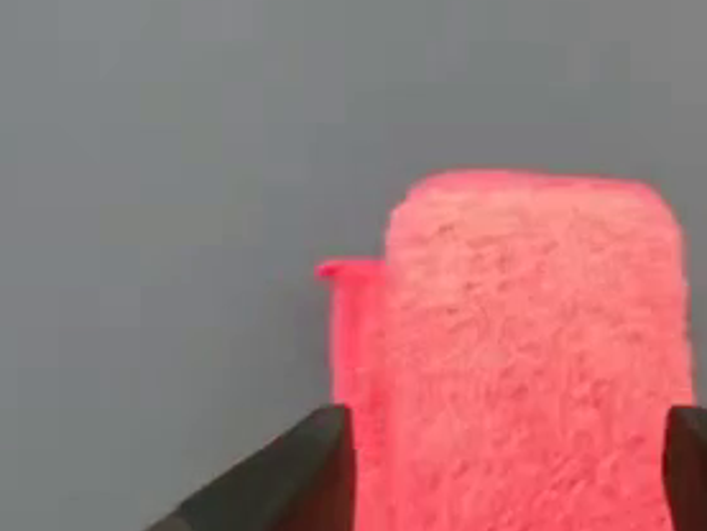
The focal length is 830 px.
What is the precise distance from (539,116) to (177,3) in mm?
102

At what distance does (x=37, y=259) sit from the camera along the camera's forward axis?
0.650ft

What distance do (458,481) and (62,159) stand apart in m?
0.126

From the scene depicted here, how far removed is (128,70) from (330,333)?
91mm

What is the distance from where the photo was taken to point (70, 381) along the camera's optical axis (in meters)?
0.185

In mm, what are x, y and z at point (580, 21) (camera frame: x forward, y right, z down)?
(221, 62, -66)

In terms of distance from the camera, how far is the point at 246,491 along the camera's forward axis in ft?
0.264

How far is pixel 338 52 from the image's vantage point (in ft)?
0.724

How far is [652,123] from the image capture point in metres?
0.206

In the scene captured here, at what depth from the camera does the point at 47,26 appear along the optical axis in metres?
0.230

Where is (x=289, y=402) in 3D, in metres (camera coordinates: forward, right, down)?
(0.179, -0.013, 0.030)

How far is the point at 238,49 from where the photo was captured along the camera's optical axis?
223mm

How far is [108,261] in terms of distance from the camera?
0.646 feet

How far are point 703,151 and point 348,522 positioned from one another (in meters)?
0.149

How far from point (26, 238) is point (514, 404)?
0.395 feet

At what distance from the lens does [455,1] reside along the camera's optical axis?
0.226 metres

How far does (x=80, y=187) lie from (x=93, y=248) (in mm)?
17

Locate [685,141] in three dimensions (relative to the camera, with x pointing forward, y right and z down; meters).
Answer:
(0.203, 0.084, -0.031)
